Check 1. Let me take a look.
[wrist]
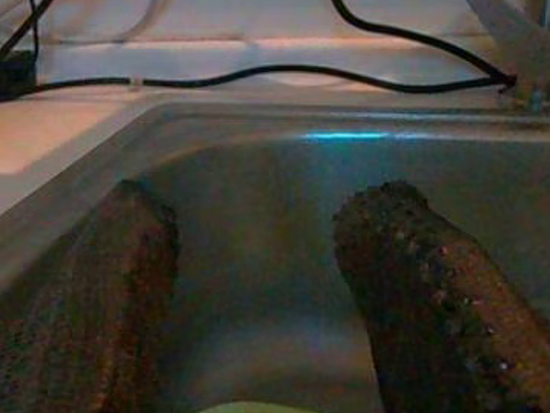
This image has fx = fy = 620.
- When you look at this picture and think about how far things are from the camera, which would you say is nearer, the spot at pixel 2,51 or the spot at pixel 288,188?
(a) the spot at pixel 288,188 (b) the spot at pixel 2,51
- a
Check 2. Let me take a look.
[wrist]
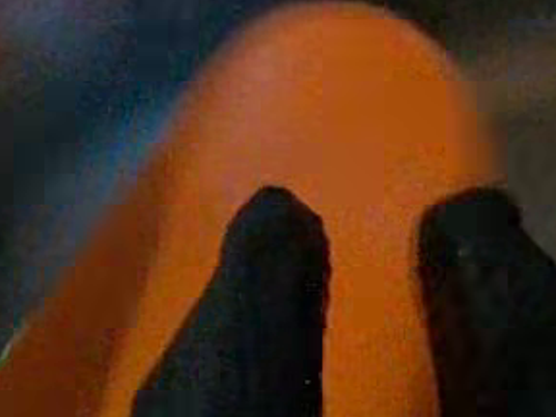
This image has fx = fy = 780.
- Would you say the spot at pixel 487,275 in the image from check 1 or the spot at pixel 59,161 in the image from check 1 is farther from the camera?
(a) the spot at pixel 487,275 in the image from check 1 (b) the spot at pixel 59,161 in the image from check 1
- b
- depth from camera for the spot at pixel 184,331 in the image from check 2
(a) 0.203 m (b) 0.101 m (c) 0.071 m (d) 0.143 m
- c
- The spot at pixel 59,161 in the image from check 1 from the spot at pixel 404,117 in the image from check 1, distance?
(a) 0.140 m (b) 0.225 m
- b
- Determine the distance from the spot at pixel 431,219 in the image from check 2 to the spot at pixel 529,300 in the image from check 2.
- 0.019 m.
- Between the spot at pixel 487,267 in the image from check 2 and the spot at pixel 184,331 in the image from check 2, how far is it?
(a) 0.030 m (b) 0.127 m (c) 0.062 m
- a
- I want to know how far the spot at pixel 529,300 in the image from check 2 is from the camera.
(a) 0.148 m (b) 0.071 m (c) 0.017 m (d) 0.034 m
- b
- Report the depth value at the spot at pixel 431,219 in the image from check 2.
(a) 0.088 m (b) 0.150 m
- a
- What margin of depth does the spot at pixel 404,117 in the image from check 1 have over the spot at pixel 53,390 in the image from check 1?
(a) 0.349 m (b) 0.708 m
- a
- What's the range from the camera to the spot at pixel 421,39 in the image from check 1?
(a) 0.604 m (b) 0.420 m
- b
